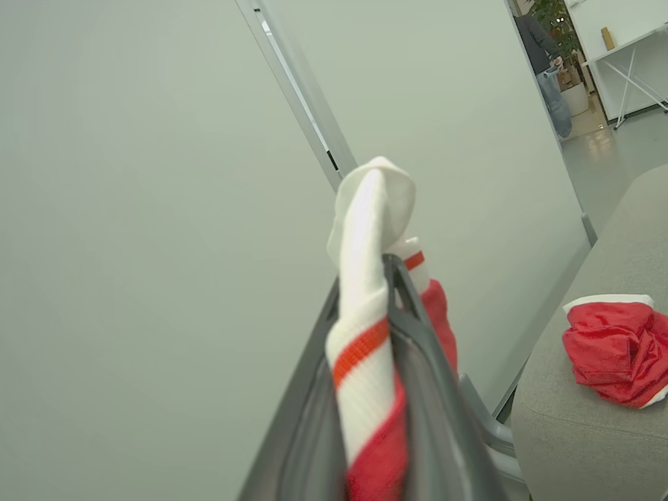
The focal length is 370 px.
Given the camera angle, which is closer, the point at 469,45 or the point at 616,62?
the point at 469,45

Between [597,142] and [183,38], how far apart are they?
3.896 metres

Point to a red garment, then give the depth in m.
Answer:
(623, 350), 0.443 m

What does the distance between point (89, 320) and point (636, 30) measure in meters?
4.341

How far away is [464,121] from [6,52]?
0.950 meters

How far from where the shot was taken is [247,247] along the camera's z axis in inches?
24.24

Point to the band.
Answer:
(361, 346)

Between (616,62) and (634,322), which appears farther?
(616,62)

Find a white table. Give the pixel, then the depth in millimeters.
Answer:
[657,33], 2787 millimeters

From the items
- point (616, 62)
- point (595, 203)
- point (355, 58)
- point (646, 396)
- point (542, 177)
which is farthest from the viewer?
point (616, 62)

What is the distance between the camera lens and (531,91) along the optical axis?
3.987 feet

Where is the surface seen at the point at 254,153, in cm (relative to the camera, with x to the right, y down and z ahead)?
(-13.6, -17.0, 64.0)

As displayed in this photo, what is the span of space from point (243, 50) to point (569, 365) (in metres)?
0.768

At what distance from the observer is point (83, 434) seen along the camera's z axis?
467mm

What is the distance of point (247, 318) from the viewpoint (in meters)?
0.601

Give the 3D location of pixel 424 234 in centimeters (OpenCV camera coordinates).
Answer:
(21.6, -3.9, 84.8)

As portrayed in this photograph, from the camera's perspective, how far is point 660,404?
0.421m

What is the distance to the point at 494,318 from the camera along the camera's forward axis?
0.958 m

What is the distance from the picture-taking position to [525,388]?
587 mm

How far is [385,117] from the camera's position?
820 mm
